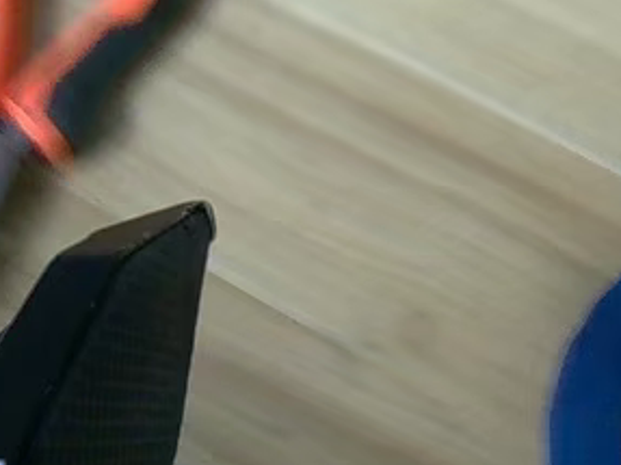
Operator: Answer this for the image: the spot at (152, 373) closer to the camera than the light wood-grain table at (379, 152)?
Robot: Yes.
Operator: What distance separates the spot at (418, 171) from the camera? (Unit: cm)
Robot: Around 22.0 cm.
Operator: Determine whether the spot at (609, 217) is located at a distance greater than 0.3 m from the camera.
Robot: No.
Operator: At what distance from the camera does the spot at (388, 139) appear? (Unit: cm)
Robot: Around 22.3 cm.
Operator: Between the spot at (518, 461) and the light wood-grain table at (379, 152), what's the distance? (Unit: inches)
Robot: Around 3.3 in.
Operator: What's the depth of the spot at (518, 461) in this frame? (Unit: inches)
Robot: Around 7.6 in.
